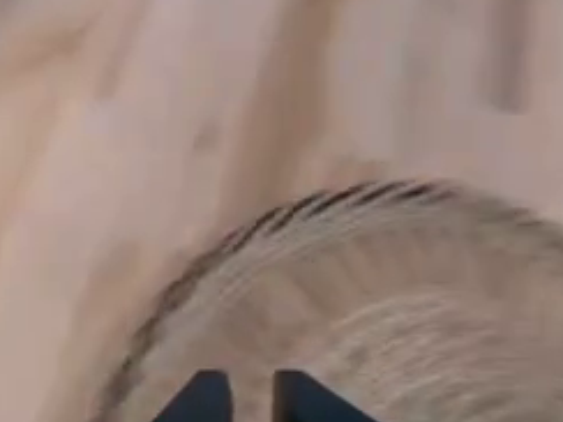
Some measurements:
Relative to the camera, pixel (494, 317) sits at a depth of 41.3cm.
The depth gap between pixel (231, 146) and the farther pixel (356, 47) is 7.7cm.
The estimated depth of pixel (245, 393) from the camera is 34.1cm.
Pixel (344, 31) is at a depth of 49.9cm.
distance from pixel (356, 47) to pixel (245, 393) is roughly 25.0cm
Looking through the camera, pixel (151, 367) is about 33.4cm away.
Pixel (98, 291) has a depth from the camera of 34.5cm.
